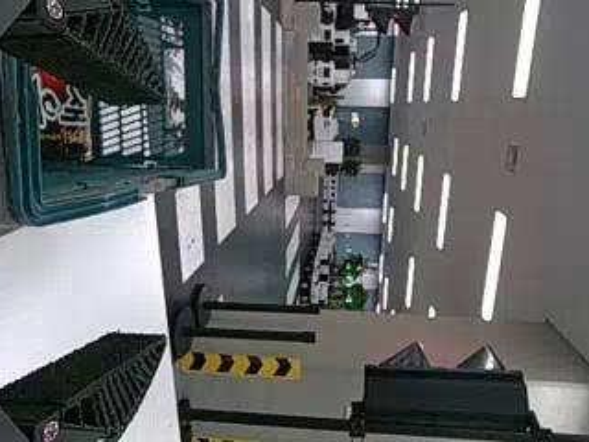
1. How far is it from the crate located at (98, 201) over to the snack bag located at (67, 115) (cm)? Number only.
21.8
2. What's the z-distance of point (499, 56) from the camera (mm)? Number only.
4297
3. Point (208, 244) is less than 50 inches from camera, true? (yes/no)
No
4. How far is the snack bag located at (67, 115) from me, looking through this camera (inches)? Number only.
15.7
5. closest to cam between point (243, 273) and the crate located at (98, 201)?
crate located at (98, 201)
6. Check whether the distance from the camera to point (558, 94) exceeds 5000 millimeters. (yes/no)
No
